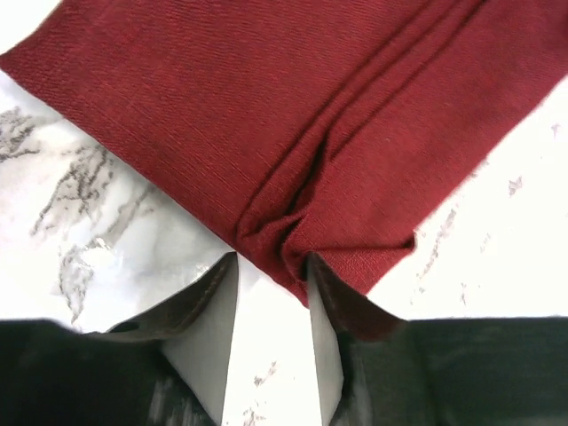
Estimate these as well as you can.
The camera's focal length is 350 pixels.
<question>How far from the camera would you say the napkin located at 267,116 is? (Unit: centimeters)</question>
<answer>14.1</answer>
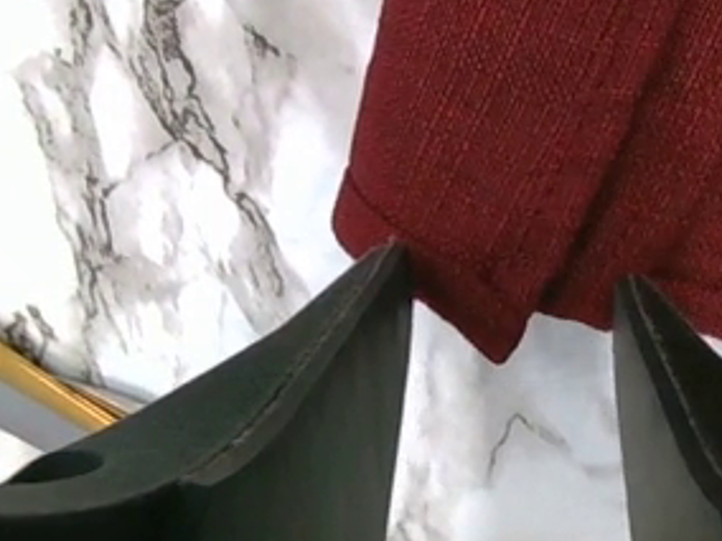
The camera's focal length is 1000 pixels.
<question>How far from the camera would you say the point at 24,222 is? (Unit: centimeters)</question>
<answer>21.5</answer>
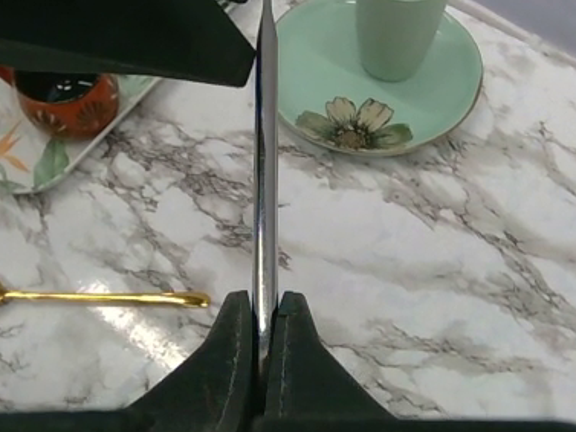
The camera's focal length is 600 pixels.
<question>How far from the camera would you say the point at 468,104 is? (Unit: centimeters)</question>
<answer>51.5</answer>
